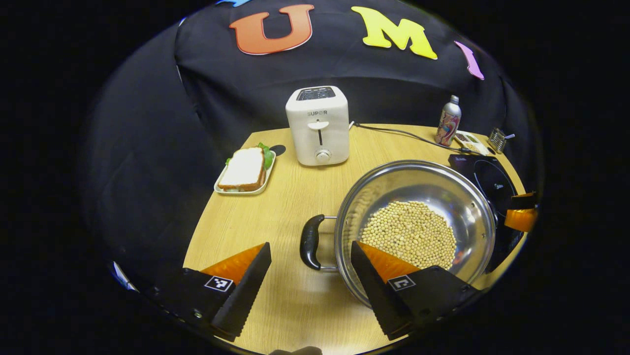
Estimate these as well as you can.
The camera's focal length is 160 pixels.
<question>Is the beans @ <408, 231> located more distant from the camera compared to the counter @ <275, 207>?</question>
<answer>Nope</answer>
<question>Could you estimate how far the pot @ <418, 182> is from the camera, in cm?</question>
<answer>23.7 centimeters</answer>
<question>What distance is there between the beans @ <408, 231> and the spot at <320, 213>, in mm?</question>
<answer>159 millimeters</answer>
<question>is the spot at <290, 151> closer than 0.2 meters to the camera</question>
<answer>Nope</answer>
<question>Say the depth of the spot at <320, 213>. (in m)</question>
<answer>0.274 meters</answer>
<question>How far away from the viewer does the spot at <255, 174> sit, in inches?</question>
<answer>12.5 inches</answer>
